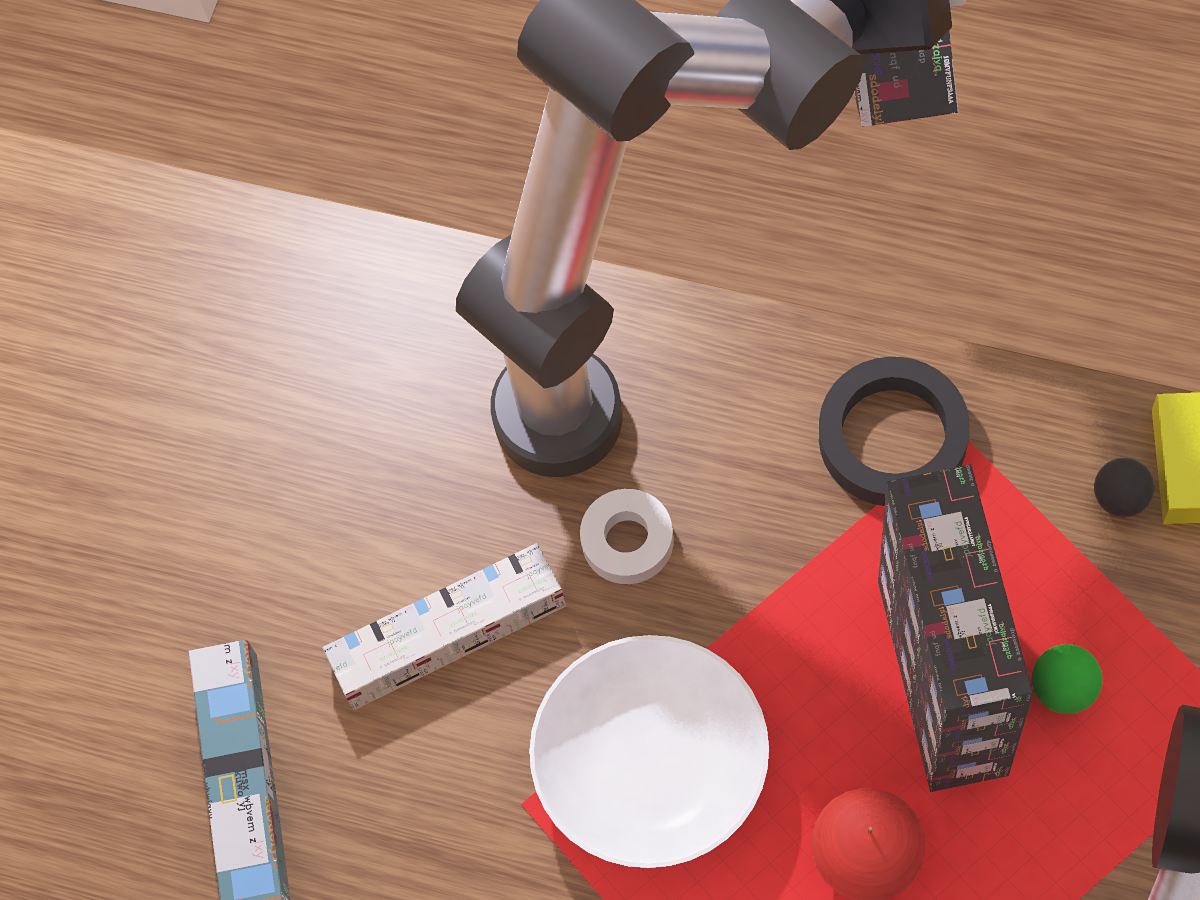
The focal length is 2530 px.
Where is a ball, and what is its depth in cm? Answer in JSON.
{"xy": [1124, 487], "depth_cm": 179.1}
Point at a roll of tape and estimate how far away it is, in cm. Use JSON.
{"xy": [886, 380], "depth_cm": 185.8}
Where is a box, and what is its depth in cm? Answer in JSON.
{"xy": [952, 628], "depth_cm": 159.5}
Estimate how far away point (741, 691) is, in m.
1.759
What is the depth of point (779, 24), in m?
1.561
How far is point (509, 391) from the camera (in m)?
1.860
